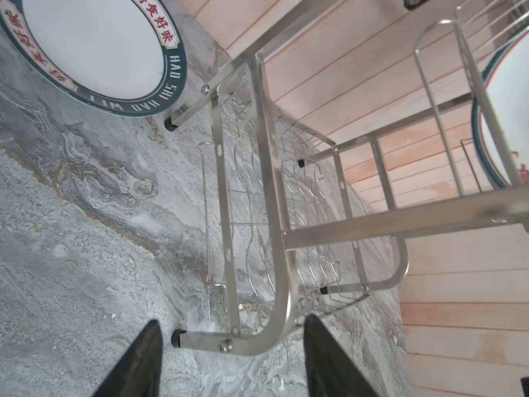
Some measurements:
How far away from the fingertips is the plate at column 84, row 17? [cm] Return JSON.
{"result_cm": 33}
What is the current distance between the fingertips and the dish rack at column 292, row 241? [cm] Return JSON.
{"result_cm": 10}
